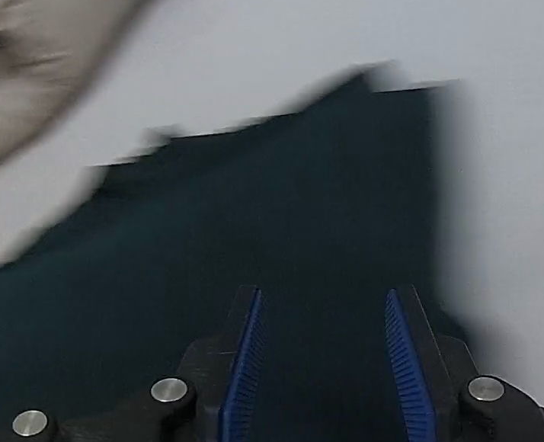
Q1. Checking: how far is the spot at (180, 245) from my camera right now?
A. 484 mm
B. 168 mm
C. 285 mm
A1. C. 285 mm

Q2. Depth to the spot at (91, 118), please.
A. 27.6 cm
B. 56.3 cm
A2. B. 56.3 cm

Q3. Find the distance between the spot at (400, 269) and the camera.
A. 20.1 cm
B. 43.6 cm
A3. A. 20.1 cm

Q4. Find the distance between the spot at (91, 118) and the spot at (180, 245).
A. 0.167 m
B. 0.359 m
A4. B. 0.359 m

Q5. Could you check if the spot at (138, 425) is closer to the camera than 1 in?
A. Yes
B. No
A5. B. No

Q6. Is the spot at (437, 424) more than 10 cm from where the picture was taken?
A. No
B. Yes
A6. A. No

